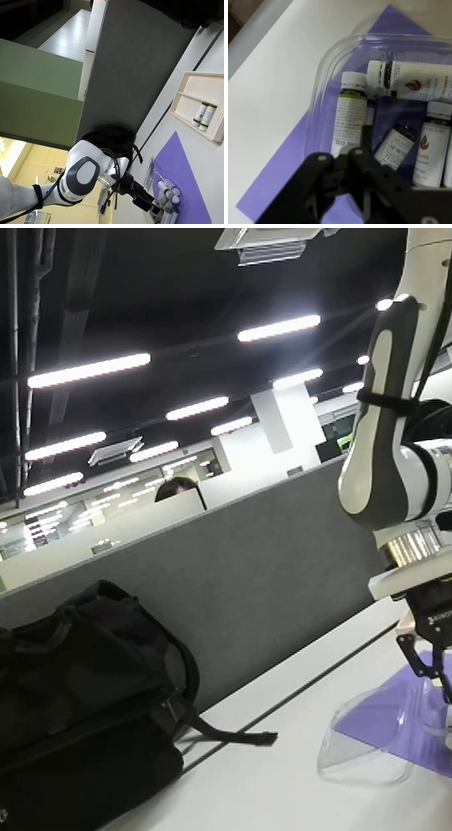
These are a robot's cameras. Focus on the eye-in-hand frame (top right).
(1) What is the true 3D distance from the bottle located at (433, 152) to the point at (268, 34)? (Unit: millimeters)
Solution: approx 207 millimeters
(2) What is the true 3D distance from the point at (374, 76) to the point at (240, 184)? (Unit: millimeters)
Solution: approx 182 millimeters
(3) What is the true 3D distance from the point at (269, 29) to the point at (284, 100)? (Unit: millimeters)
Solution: approx 78 millimeters
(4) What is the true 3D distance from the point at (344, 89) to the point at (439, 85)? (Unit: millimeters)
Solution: approx 77 millimeters
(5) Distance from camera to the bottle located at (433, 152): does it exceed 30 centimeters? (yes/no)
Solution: No.
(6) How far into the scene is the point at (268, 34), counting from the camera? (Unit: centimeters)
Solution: The depth is 25.7 centimeters.
